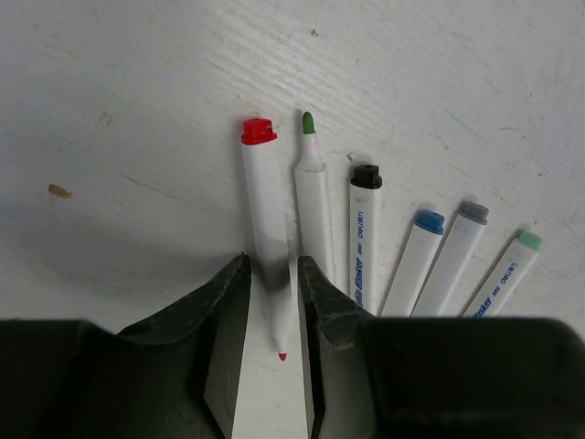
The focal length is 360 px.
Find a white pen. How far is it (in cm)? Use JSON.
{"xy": [259, 148], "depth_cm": 12.4}
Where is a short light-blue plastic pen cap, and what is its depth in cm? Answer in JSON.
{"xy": [430, 219], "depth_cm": 15.9}
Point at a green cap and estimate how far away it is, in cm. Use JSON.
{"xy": [533, 241], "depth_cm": 18.2}
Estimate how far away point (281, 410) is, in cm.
19.5
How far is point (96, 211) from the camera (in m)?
0.126
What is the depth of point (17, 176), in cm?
11.5
